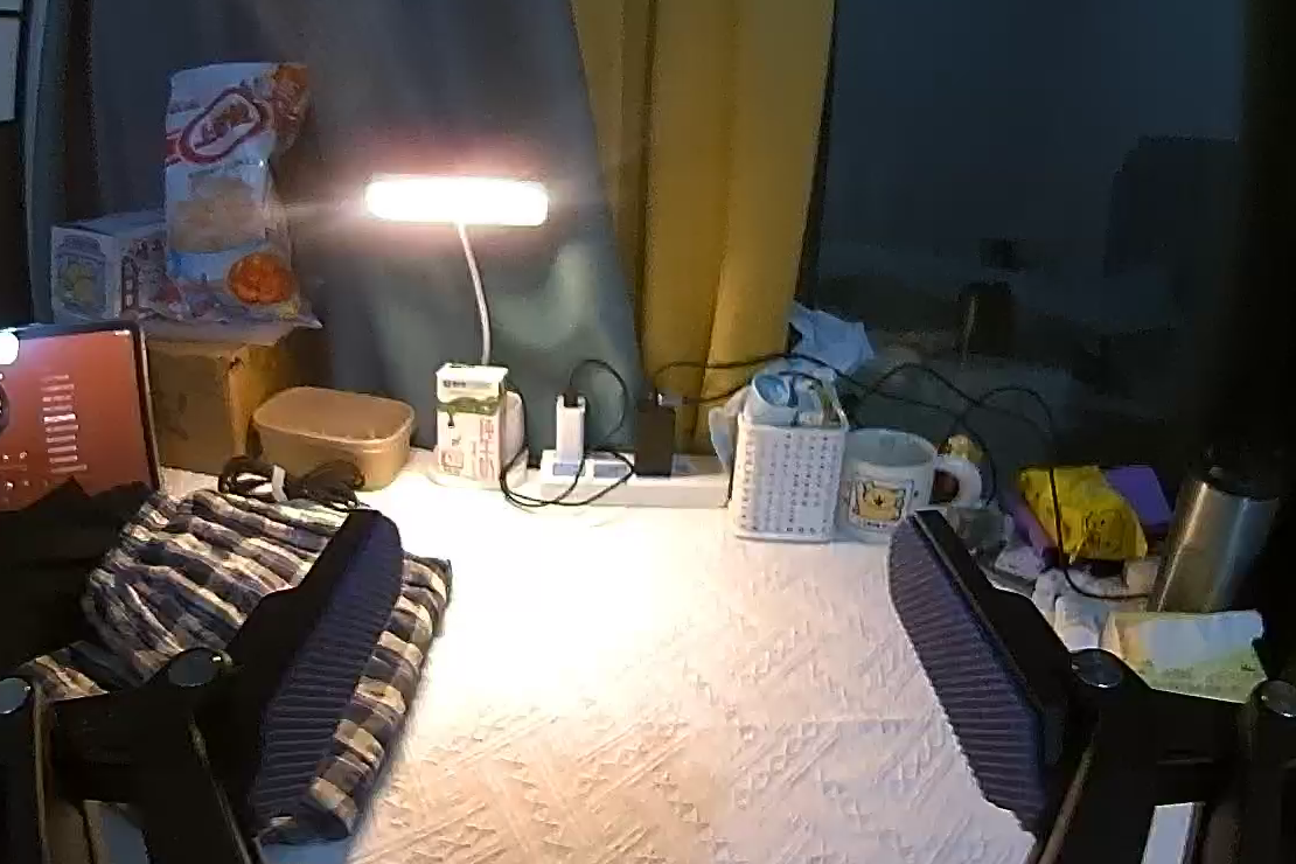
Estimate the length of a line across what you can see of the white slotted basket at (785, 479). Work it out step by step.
Real size: about 9.7 cm
Edges: (733, 470), (838, 481)
Apparent size = sqrt((838 - 733)^2 + (481 - 470)^2) = 106 px
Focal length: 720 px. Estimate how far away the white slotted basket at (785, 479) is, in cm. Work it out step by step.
Depth = focal length * real size / apparent size = 720 * 9.7 / 106 = 65.9 cm
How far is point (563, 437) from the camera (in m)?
0.728
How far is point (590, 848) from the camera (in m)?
0.312
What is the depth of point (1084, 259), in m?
0.832
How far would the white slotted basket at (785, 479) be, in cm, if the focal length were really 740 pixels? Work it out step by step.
Depth = focal length * real size / apparent size = 740 * 9.7 / 106 = 67.7 cm
